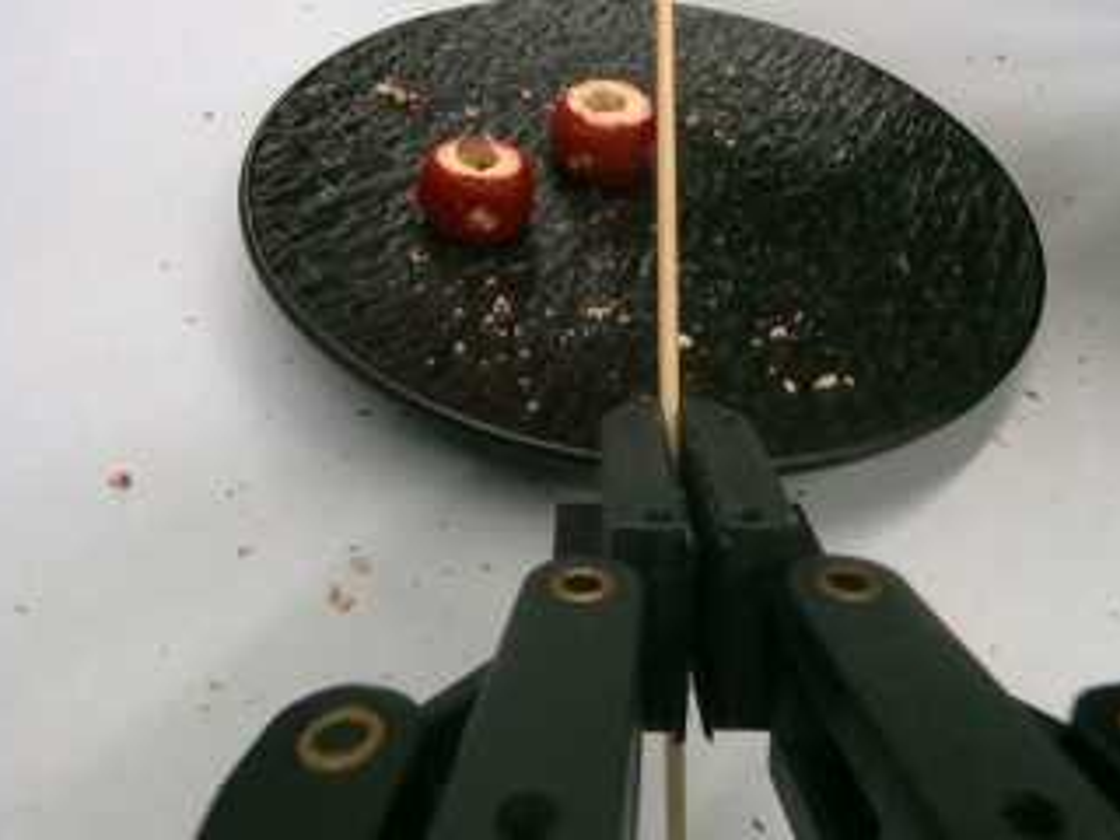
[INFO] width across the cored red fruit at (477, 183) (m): 0.030
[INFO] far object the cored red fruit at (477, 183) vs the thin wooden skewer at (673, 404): cored red fruit
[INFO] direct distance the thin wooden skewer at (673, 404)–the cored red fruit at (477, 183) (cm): 10.7
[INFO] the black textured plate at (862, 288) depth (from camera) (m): 0.196
